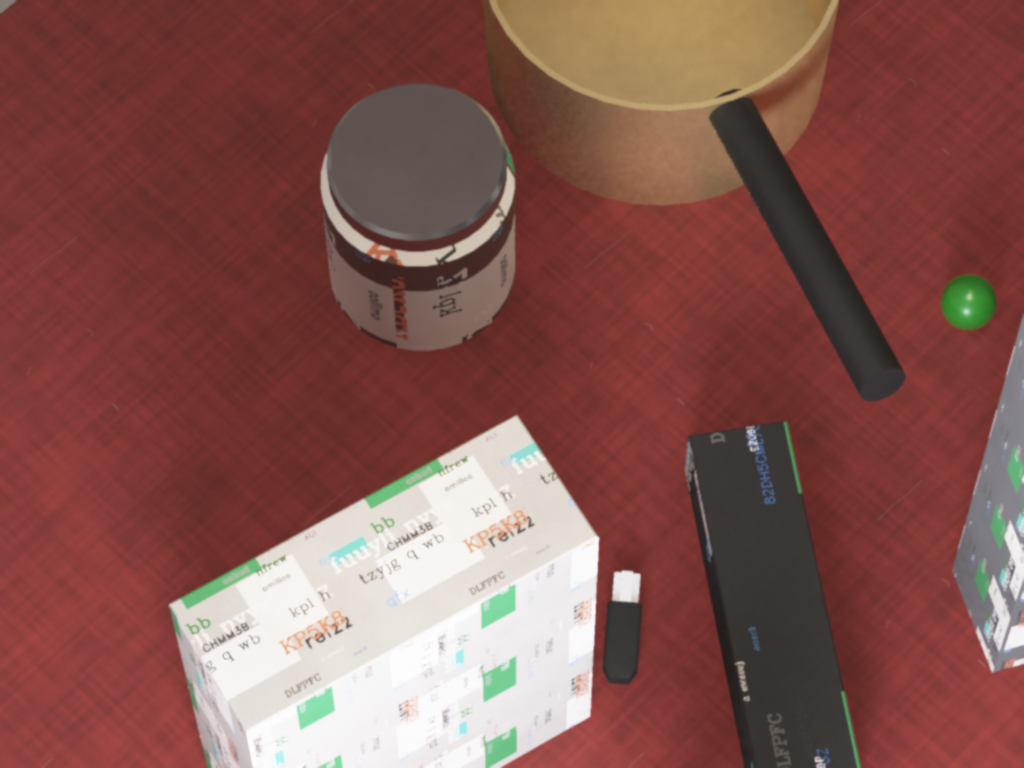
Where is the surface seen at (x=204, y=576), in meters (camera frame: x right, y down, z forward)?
(-0.140, 0.088, 1.648)

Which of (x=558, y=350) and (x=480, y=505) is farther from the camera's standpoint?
(x=558, y=350)

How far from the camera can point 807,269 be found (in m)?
1.590

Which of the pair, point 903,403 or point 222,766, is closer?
point 222,766

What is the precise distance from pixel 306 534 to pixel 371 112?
26.4cm

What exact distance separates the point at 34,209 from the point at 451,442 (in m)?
0.236

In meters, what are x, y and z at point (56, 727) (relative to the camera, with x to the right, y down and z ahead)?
(-0.204, 0.154, 1.617)

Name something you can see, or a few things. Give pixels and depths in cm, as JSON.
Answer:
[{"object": "ball", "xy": [968, 301], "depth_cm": 168.0}, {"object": "plug", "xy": [623, 630], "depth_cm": 162.3}]

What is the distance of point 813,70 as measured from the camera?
1.690 meters

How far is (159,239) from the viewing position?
1.723m

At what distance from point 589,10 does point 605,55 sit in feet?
0.088

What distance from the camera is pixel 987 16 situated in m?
1.776

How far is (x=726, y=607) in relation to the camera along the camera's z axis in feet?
5.240

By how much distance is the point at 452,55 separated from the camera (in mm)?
1767

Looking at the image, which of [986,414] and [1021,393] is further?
[986,414]

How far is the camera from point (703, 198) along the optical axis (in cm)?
173.1

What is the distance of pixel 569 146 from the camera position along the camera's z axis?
1.702 metres

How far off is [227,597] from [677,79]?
45.0 centimetres
